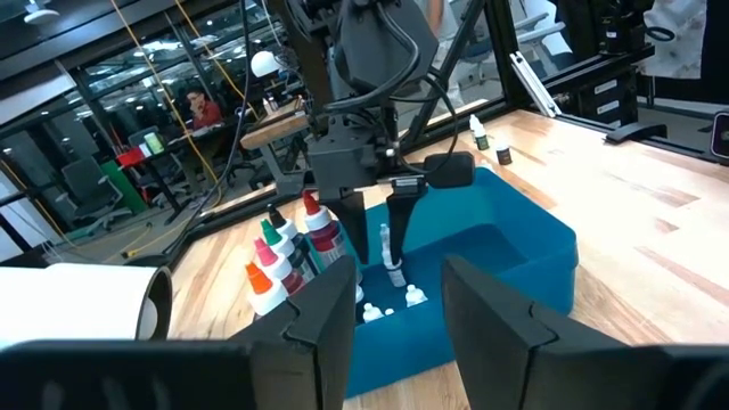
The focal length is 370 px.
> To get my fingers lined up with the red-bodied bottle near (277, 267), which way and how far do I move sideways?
left 9.1 cm
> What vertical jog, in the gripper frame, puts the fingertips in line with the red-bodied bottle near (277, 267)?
down 10.6 cm
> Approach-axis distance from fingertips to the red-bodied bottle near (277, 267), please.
around 19.5 cm
